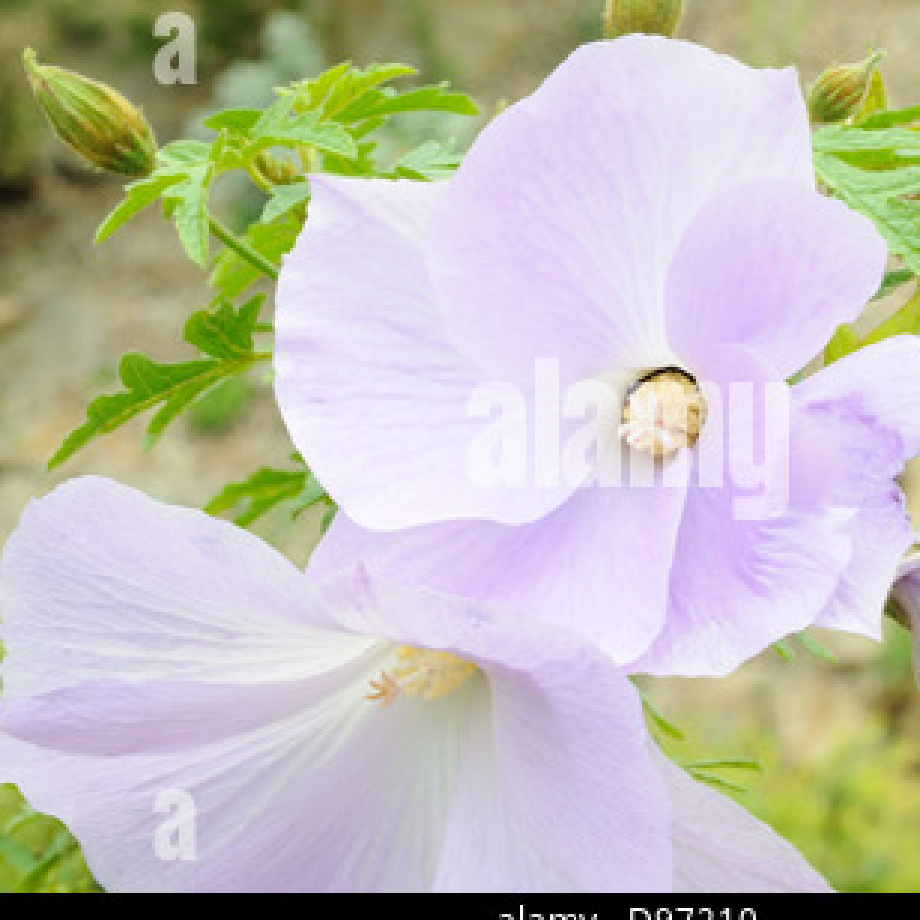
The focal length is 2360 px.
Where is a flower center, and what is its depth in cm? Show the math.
Pixel: (419, 676)
Endpoints: (371, 685), (476, 667)
Size in the image = √((476 − 371)² + (685 − 667)²) = 107 px
Real size ≈ 1.3 cm
Depth = focal length × real size ÷ size in the image = 2360 × 1.3 ÷ 107 = 28.7 cm
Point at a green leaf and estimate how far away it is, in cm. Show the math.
Pixel: (171, 377)
Endpoints: (49, 461), (261, 303)
Size in the image = √((261 − 49)² + (461 − 303)²) = 264 px
Real size ≈ 3.7 cm
Depth = focal length × real size ÷ size in the image = 2360 × 3.7 ÷ 264 = 33.1 cm
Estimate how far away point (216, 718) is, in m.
0.28
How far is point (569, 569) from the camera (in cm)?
27.4
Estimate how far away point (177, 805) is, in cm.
27.2
